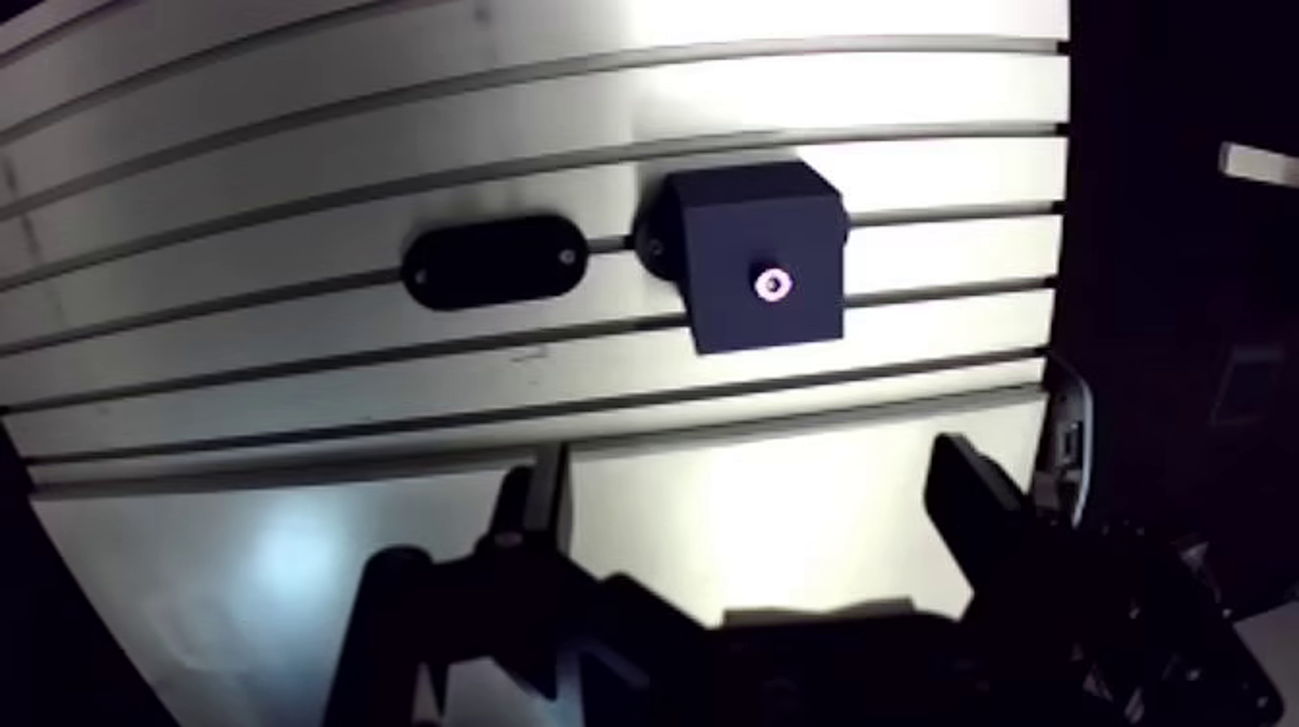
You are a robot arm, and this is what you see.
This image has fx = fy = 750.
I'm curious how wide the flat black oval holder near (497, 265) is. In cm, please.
5 cm
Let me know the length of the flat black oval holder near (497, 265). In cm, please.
11 cm
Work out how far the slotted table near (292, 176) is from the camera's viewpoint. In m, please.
0.38 m
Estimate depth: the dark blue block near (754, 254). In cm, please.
33 cm
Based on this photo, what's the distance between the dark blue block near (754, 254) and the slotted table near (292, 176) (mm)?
256 mm
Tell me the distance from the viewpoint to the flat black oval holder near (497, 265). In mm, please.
391 mm
